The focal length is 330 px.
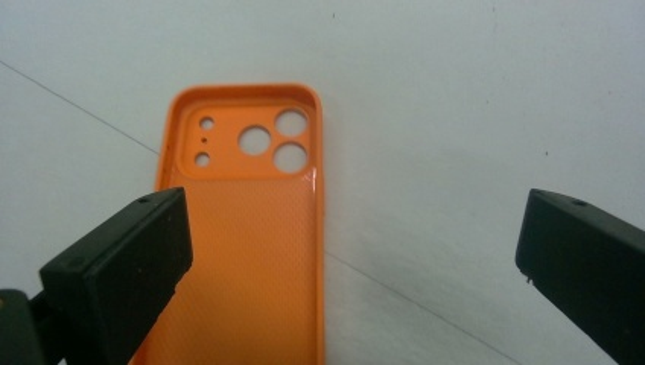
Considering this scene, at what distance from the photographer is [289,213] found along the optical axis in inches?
6.10

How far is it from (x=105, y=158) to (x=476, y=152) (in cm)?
18.8

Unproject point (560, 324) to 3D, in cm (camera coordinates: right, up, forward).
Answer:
(9.9, -5.9, 13.6)

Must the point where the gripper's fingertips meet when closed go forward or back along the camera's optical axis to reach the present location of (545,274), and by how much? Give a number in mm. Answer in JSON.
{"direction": "back", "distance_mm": 33}

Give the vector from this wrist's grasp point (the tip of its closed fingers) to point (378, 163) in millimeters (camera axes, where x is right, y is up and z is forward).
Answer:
(19, 16, 52)

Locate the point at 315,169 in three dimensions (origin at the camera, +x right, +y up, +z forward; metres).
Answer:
(-0.003, 0.006, 0.163)

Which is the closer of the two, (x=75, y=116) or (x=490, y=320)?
(x=490, y=320)

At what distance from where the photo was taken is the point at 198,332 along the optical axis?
138mm

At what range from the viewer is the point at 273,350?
0.441ft

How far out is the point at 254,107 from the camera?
0.579ft

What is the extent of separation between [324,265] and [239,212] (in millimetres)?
47

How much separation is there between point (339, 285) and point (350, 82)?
106mm

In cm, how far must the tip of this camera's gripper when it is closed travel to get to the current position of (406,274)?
5.5

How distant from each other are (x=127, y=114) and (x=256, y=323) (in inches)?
5.10

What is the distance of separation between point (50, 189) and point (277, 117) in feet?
0.388

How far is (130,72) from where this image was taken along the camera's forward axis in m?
0.188

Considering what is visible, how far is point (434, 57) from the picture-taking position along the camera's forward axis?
0.186m

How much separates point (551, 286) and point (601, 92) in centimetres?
15.4

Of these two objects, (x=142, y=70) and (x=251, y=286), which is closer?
(x=251, y=286)

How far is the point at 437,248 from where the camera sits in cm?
14.8

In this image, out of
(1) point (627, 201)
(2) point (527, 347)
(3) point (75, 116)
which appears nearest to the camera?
(2) point (527, 347)

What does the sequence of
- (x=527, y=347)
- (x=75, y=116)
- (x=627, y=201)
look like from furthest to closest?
(x=75, y=116) → (x=627, y=201) → (x=527, y=347)

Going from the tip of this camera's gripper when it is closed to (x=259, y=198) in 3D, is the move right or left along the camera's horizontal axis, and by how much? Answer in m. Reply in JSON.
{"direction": "left", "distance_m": 0.039}

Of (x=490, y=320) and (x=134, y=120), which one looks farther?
(x=134, y=120)

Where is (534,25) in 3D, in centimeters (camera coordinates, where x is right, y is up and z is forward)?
(12.5, 9.2, 19.3)

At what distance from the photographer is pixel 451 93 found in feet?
0.582

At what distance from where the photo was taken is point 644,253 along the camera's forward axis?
58mm
